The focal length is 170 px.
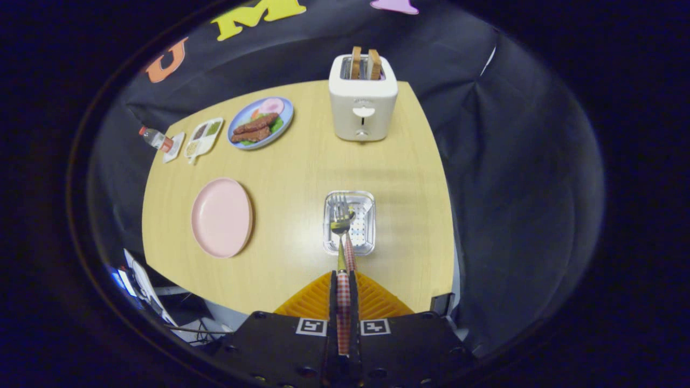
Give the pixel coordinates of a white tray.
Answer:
(204,138)

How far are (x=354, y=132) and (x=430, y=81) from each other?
58.1 cm

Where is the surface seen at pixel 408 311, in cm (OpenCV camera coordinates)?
(3.4, 7.5, 7.4)

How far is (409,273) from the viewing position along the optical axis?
0.29 meters

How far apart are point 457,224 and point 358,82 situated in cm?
96.8

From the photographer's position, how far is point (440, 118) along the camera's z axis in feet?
2.45

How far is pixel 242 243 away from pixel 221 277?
5.74 inches

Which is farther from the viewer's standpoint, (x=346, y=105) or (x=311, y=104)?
(x=311, y=104)

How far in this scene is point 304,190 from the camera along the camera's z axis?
35.8 cm

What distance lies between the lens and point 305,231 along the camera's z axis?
13.08 inches

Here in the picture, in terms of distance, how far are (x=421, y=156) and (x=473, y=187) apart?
585 mm

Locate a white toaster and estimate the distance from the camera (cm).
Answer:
(363, 102), 25.3 cm

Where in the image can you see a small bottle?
(156, 139)

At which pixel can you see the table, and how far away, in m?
(302, 172), 0.370 m

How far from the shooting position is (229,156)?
1.255 ft

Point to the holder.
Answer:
[349, 222]

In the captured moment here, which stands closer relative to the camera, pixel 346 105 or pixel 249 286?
pixel 346 105

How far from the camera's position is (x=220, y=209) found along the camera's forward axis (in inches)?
13.26

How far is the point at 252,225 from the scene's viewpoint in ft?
1.10

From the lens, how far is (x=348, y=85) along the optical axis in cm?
23.1

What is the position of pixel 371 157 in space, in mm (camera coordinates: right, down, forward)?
(47, -104, 376)

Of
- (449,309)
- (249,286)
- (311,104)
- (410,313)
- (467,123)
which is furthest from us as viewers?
(467,123)

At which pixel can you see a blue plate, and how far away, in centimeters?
(260, 123), 36.5 centimeters
